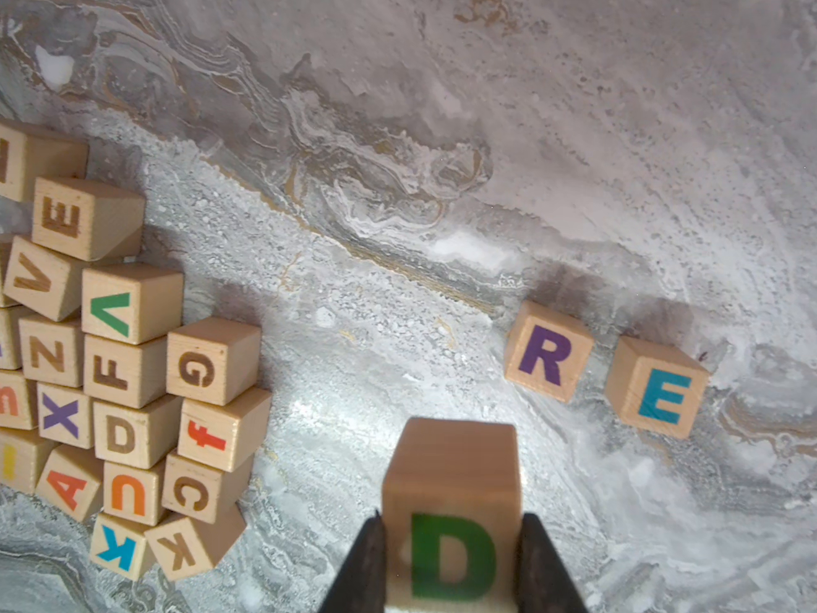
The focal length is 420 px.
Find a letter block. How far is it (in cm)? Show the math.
Pixel: (451, 484)
Endpoints: (382, 513), (521, 521)
Span in the image = sqrt((521 - 382)^2 + (521 - 513)^2) = 139 px
Real span: about 2.8 cm
Distance = focal length * real span / span in the image = 420 * 2.8 / 139 = 8.5 cm
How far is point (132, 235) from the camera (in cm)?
21.1
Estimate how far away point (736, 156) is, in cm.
18.0
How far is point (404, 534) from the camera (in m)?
0.086
